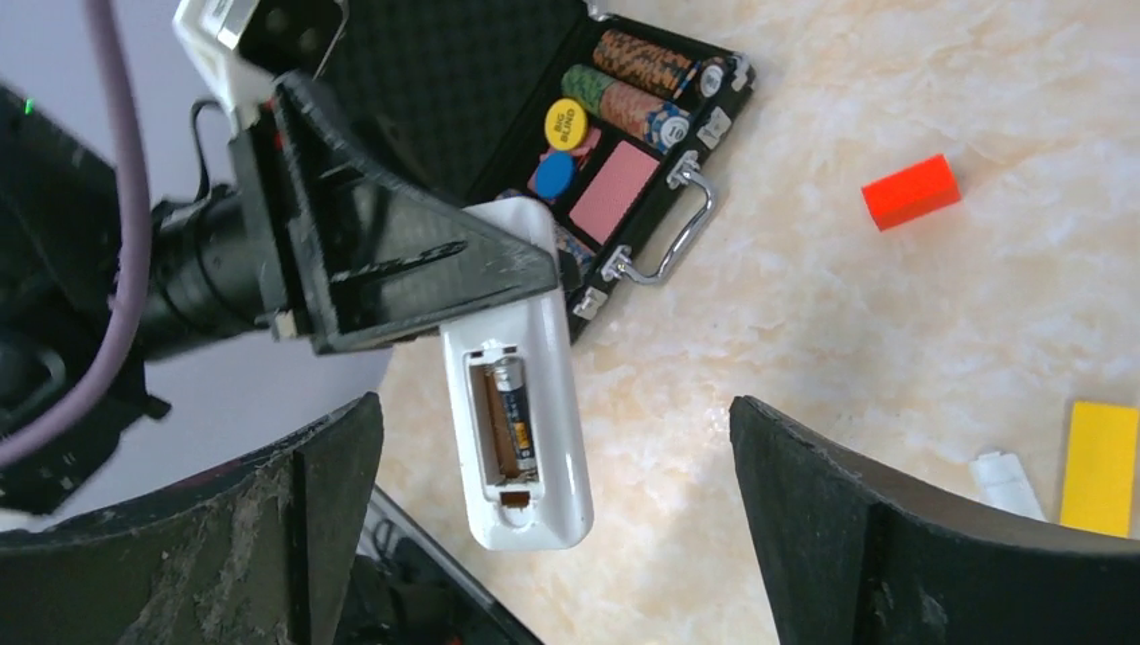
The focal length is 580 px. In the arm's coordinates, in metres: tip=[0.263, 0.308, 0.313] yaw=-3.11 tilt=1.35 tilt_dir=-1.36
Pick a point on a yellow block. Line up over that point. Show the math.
Yellow block: pixel (1103, 430)
Where the gripper would land: (851, 511)
Error right in the picture: about 0.131 m
Error up in the picture: about 0.028 m
Picture right, in the arm's axes = (cos(yaw), sin(yaw)) = (cos(-3.11), sin(-3.11)) = (-1.000, -0.032)
Picture up, in the arm's axes = (-sin(yaw), cos(yaw)) = (0.032, -1.000)
Move = error right * picture right + error up * picture up = 0.131 * (-1.000, -0.032) + 0.028 * (0.032, -1.000) = (-0.130, -0.032) m
Target = tip + move = (0.263, 0.308) + (-0.130, -0.032) = (0.133, 0.276) m
Length of the move = sqrt((-0.130)^2 + (-0.032)^2) = 0.134 m
Lined up already (within 0.02 m)? 0.134 >= 0.02, so no
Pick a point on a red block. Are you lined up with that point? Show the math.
Red block: pixel (916, 191)
Where the gripper would land: (851, 511)
Error right in the picture: about 0.084 m
Error up in the picture: about 0.186 m
Picture right, in the arm's axes = (cos(yaw), sin(yaw)) = (cos(-3.11), sin(-3.11)) = (-1.000, -0.032)
Picture up, in the arm's axes = (-sin(yaw), cos(yaw)) = (0.032, -1.000)
Move = error right * picture right + error up * picture up = 0.084 * (-1.000, -0.032) + 0.186 * (0.032, -1.000) = (-0.078, -0.189) m
Target = tip + move = (0.263, 0.308) + (-0.078, -0.189) = (0.185, 0.119) m
Length of the move = sqrt((-0.078)^2 + (-0.189)^2) = 0.204 m
Lined up (within 0.02 m)? 0.204 >= 0.02, so no
